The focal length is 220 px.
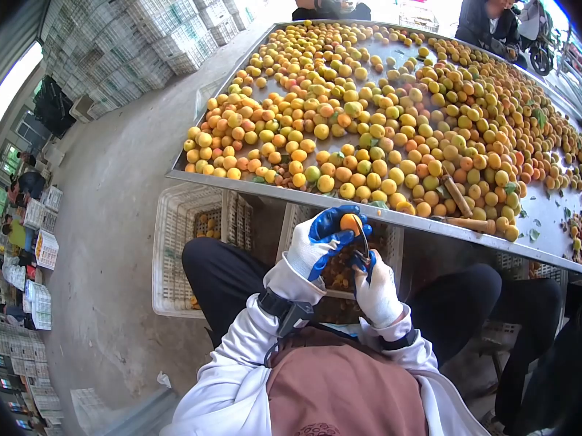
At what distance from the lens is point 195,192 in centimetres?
90.2

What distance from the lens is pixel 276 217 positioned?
980 millimetres

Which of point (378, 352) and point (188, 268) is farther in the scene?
point (188, 268)

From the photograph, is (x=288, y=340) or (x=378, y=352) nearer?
(x=378, y=352)

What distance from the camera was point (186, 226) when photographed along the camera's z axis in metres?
0.994

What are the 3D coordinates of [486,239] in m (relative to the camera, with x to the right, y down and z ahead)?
(0.436, 0.049, 0.352)

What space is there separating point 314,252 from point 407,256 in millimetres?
690

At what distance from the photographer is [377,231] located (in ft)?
2.580

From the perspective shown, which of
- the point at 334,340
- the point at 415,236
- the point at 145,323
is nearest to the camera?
the point at 334,340

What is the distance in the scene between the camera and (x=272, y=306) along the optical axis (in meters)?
0.346

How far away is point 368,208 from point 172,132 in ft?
5.301

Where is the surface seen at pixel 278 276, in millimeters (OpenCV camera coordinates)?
(-20, 94, 349)

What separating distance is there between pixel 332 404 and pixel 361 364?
3.68 inches

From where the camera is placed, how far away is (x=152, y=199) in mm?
1208

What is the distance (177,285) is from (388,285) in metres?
0.840

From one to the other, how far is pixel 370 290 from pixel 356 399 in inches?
6.73

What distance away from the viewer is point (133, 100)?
6.090 feet

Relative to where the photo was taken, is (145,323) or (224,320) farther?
(145,323)

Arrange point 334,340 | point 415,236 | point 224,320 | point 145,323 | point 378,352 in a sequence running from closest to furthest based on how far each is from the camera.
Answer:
1. point 378,352
2. point 334,340
3. point 224,320
4. point 415,236
5. point 145,323

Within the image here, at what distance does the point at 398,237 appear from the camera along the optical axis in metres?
0.573

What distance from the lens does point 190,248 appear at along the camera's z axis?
1.565 ft

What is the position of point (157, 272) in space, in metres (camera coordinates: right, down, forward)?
(-0.524, 0.213, 0.743)

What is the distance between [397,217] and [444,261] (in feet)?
1.546
